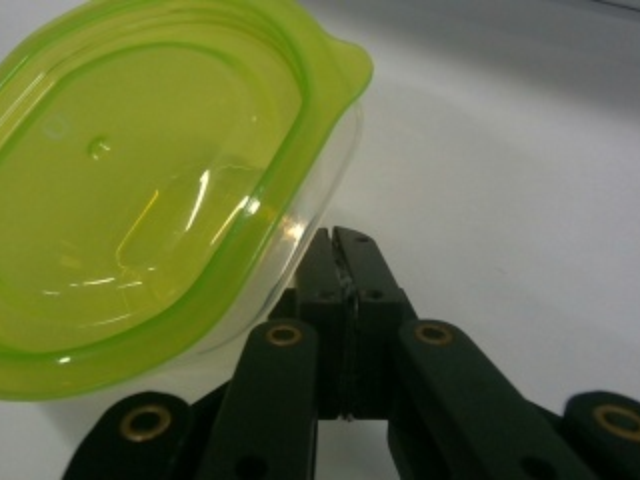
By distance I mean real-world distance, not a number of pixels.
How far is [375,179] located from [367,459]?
86mm

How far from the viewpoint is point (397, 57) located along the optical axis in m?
0.17

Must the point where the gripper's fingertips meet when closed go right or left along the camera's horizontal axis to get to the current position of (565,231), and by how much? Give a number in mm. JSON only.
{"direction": "right", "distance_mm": 69}

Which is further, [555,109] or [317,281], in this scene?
[555,109]

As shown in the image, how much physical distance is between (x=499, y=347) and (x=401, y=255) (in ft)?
0.12

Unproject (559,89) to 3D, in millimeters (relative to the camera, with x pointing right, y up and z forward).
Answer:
(80, 51, 151)

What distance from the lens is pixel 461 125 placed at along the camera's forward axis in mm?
152

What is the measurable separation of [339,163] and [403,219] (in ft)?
0.10

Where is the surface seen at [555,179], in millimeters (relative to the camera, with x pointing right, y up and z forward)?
(72, 19, 138)

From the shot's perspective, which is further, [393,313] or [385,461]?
[385,461]

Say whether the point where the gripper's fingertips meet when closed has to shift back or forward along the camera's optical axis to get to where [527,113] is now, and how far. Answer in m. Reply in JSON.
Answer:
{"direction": "forward", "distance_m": 0.037}

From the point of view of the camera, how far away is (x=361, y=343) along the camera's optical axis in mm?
79

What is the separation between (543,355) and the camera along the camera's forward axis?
0.388ft

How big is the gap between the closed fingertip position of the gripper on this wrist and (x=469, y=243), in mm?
48

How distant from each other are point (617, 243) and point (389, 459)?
8.7cm

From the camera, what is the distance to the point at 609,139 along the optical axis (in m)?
0.14

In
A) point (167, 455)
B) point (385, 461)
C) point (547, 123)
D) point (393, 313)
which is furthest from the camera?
point (547, 123)

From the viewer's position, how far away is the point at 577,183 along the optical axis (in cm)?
13.6

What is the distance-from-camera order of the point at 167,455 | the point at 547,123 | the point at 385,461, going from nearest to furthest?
the point at 167,455 → the point at 385,461 → the point at 547,123

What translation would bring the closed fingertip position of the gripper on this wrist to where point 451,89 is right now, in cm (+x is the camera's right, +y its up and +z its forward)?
(4.5, 6.1, 4.6)

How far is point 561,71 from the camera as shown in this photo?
15.4 cm

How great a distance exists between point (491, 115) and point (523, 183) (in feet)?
0.09

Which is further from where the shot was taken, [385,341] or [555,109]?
[555,109]

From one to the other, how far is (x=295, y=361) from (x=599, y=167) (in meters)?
0.12

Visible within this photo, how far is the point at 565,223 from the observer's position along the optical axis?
0.432 feet

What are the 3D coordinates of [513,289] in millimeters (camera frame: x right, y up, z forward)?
(54, -14, 127)

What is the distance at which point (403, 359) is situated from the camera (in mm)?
71
